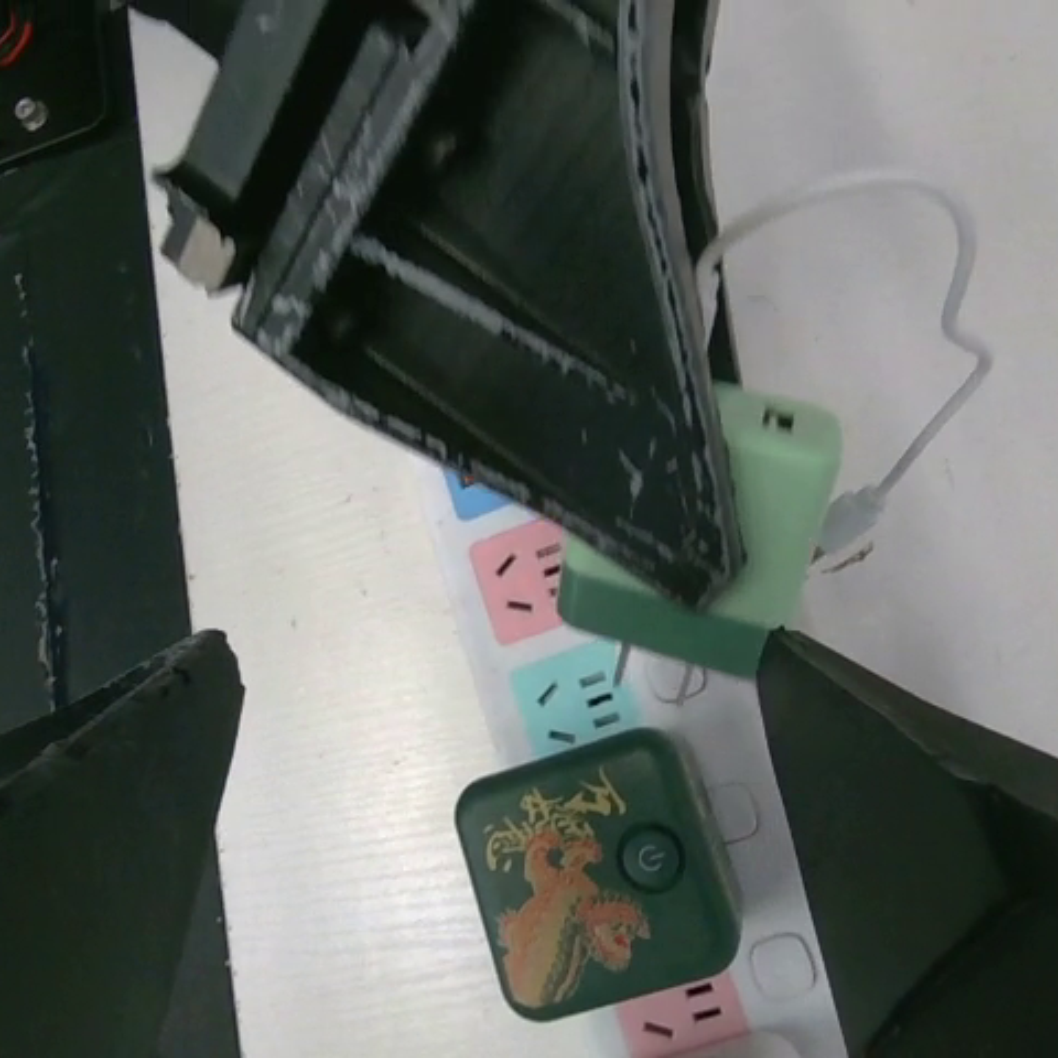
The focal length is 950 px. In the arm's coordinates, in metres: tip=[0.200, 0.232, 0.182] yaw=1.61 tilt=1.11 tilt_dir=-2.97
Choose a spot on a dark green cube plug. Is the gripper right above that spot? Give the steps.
Dark green cube plug: at (596, 865)
Going straight down, the gripper lands at: (626, 697)
Gap right in the image ~ 0.000 m
Gap up in the image ~ -0.040 m
Image right, in the arm's axes = (cos(yaw), sin(yaw)) = (cos(1.61), sin(1.61)) = (-0.039, 0.999)
Image up, in the arm's axes = (-sin(yaw), cos(yaw)) = (-0.999, -0.039)
Move = gap right * image right + gap up * image up = 0.000 * (-0.039, 0.999) + (-0.040) * (-0.999, -0.039) = (0.040, 0.002) m
New position = tip + move = (0.200, 0.232) + (0.040, 0.002) = (0.240, 0.234) m
Distance to move = sqrt(0.040**2 + 0.002**2) = 0.040 m
Lined up (within 0.02 m)? 0.040 >= 0.02, so no
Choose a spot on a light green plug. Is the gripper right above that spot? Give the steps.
Light green plug: at (779, 430)
Going straight down, the gripper lands at: (626, 697)
Gap right in the image ~ 0.044 m
Gap up in the image ~ 0.035 m
Image right, in the arm's axes = (cos(yaw), sin(yaw)) = (cos(1.61), sin(1.61)) = (-0.039, 0.999)
Image up, in the arm's axes = (-sin(yaw), cos(yaw)) = (-0.999, -0.039)
Move = gap right * image right + gap up * image up = 0.044 * (-0.039, 0.999) + 0.035 * (-0.999, -0.039) = (-0.037, 0.043) m
New position = tip + move = (0.200, 0.232) + (-0.037, 0.043) = (0.163, 0.275) m
Distance to move = sqrt((-0.037)**2 + 0.043**2) = 0.057 m
Lined up (within 0.02 m)? 0.057 >= 0.02, so no
